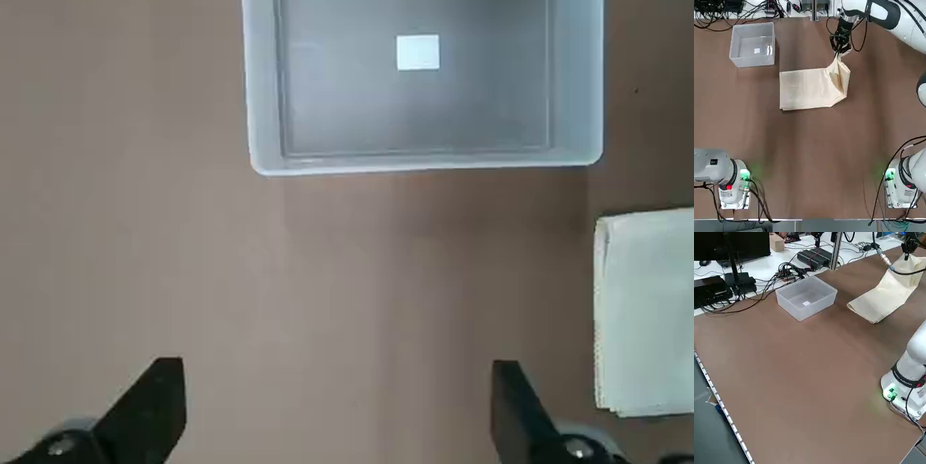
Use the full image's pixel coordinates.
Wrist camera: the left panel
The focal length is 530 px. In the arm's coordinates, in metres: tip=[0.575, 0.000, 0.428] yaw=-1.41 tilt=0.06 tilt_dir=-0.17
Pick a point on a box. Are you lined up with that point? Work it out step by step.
Box: at (260, 39)
Spot straight below the gripper: (360, 217)
Gap right in the image ≈ -0.096 m
Gap up in the image ≈ 0.179 m
Image right, in the arm's axes = (cos(yaw), sin(yaw)) = (cos(-1.41), sin(-1.41)) = (0.160, -0.987)
Image up, in the arm's axes = (-sin(yaw), cos(yaw)) = (0.987, 0.160)
Move = gap right × image right + gap up × image up = -0.096 × (0.160, -0.987) + 0.179 × (0.987, 0.160) = (0.161, 0.123) m
Goal = tip + move = (0.575, 0.000) + (0.161, 0.123) = (0.736, 0.123) m
Length of the move = √(0.161² + 0.123²) = 0.203 m
Lined up (within 0.02 m)? 0.203 ≥ 0.02, so no
